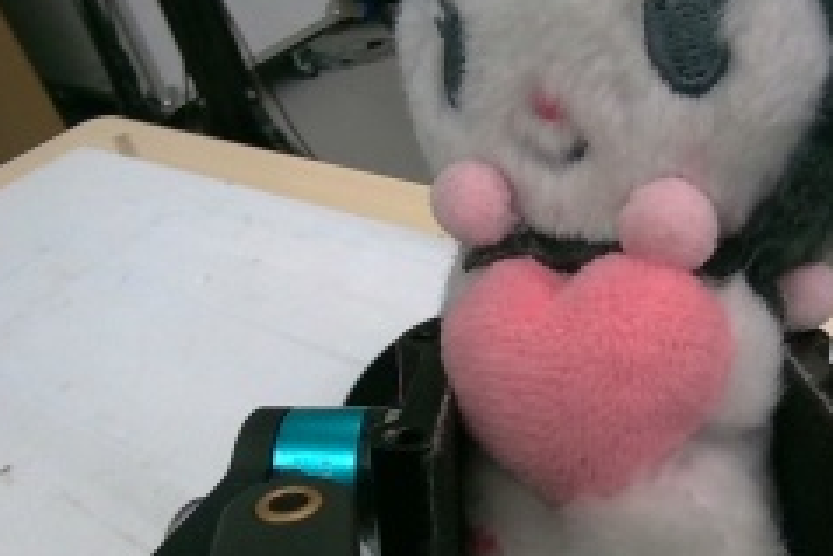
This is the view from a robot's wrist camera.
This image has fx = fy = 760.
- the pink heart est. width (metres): 0.027
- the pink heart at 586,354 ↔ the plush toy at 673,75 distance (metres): 0.029
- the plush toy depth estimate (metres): 0.075
